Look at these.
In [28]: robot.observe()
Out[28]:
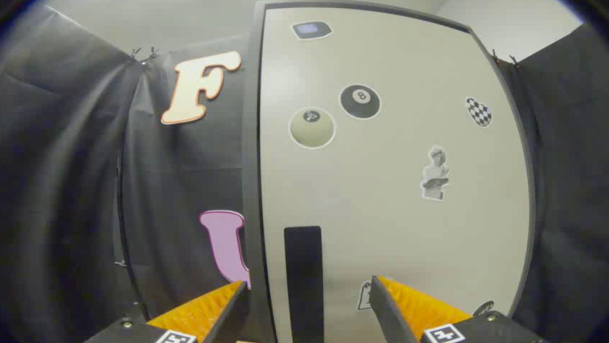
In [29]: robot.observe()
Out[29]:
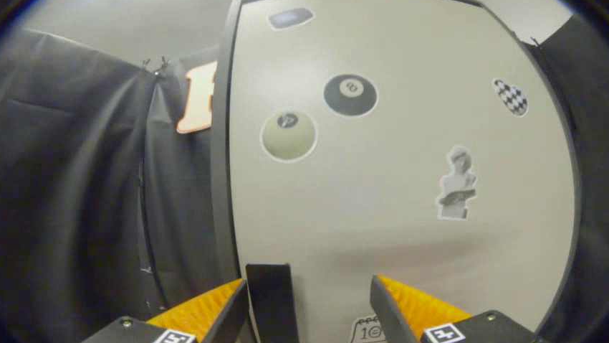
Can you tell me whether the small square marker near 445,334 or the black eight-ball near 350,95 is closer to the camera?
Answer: the small square marker
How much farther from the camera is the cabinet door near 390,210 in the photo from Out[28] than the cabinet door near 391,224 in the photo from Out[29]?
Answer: 2.3 centimeters
